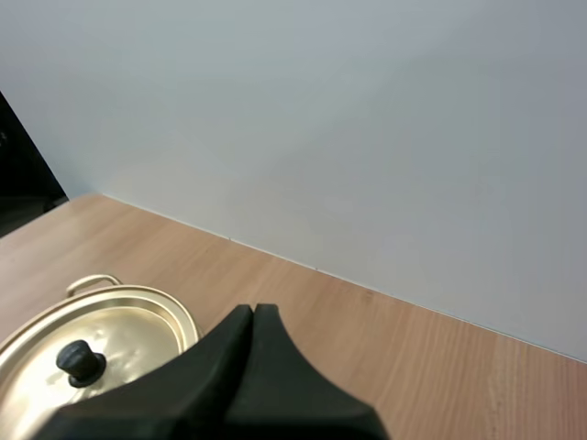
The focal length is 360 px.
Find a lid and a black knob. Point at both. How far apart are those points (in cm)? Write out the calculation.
Lid: at (105, 336), depth ≈ 30.4 cm
Black knob: at (84, 364), depth ≈ 25.9 cm
Gap in the image plane ≈ 1.1 cm
Depth gap = 30.4 - 25.9 = 4.5 cm
Distance = √(gap in the image plane² + depth gap²) = √(1.1² + 4.5²) = 4.6 cm
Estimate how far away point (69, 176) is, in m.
0.675
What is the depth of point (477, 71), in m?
0.232
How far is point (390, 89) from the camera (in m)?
0.268
